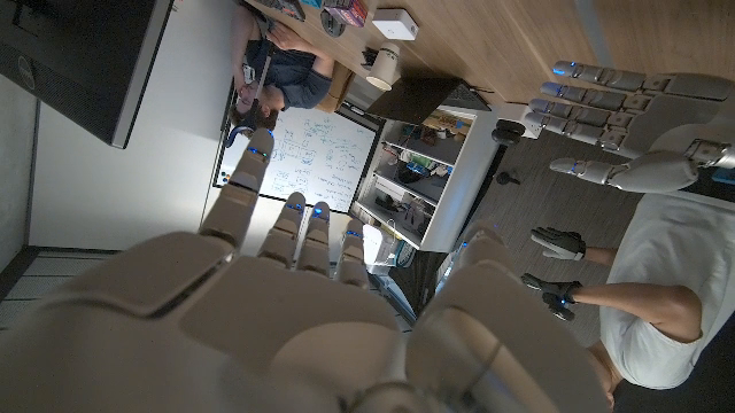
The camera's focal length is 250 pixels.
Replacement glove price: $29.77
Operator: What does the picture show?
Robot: A sideways view of an office with robotic hands in front, two people, a desk, an open cabinet and a board with writing.
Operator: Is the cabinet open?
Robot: Yes, it is open.
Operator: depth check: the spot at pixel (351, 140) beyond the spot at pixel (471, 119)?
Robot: Yes
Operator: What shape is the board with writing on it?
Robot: Rectangular
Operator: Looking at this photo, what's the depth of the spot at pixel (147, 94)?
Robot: 1.62 meters
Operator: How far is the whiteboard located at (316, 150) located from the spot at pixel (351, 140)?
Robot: 0.33 meters
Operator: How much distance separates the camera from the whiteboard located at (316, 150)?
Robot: 2.05 meters
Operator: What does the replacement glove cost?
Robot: The replacement glove costs $29.77.
